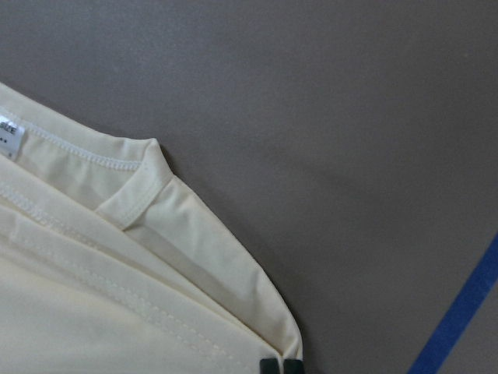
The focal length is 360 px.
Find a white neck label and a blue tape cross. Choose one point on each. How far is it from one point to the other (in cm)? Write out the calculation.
White neck label: at (11, 132), depth ~ 19.8 cm
Blue tape cross: at (478, 286), depth ~ 16.1 cm
Gap across the image ~ 24.6 cm
Depth gap = 19.8 - 16.1 = 3.7 cm
Distance = sqrt(gap across the image**2 + depth gap**2) = sqrt(24.6**2 + 3.7**2) = 24.9 cm
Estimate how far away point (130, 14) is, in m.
0.193
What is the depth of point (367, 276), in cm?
16.9
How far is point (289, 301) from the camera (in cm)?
17.4
